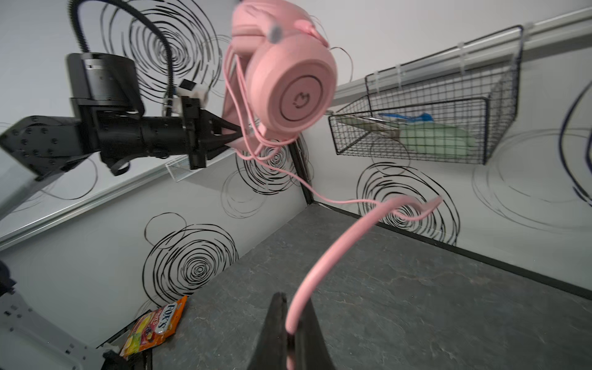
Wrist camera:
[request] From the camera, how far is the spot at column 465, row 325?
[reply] 15.0 inches
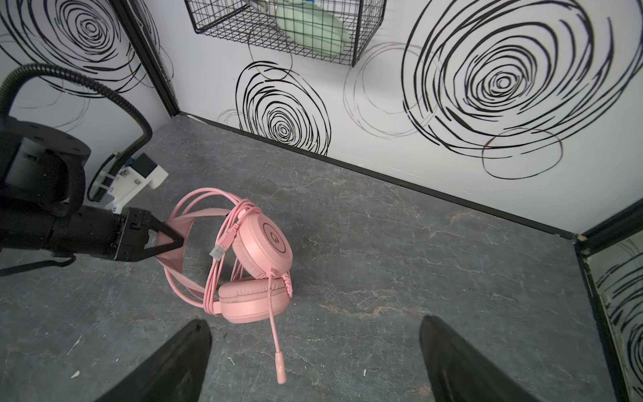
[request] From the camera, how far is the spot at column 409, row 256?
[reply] 17.7 inches
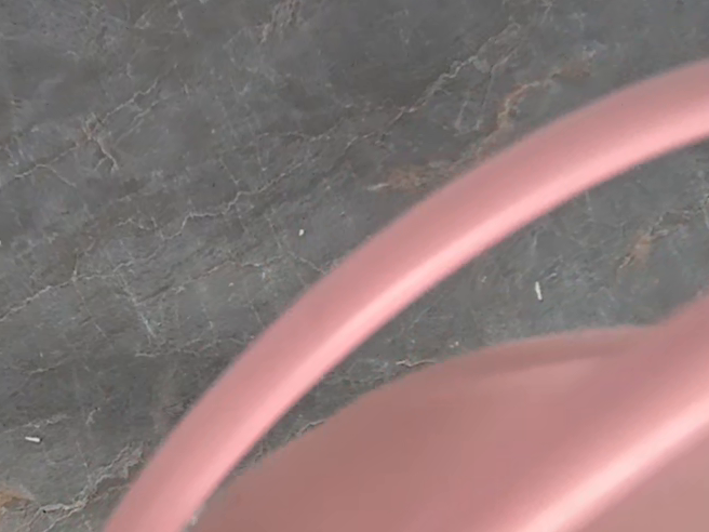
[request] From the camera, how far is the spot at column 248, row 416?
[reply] 2.5 inches
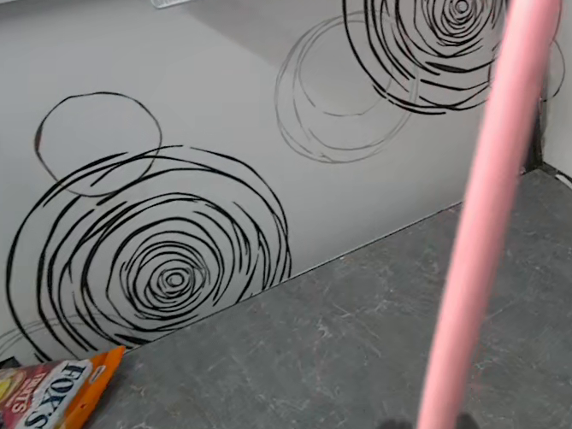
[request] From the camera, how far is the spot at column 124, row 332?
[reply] 31.9 inches
